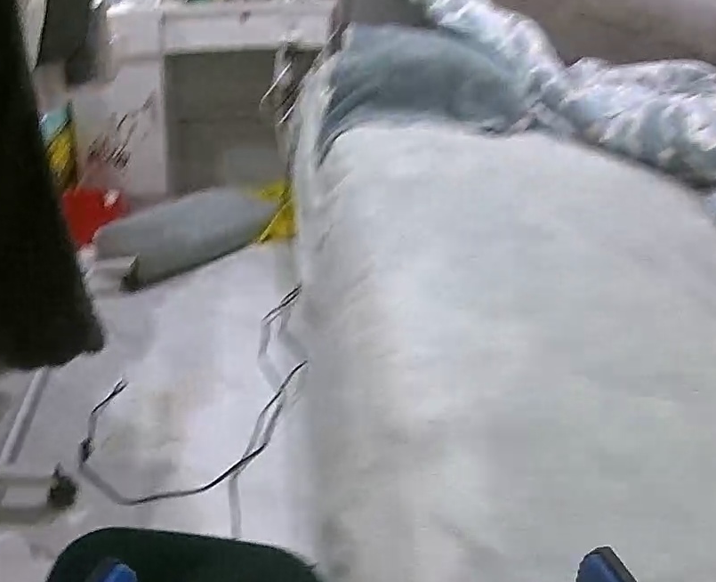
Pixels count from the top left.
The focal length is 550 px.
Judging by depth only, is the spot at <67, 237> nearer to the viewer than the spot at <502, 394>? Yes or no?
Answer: no
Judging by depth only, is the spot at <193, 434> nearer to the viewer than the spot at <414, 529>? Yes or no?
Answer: no
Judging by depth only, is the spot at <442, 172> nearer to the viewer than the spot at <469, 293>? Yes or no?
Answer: no
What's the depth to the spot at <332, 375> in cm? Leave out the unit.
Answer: 50.8
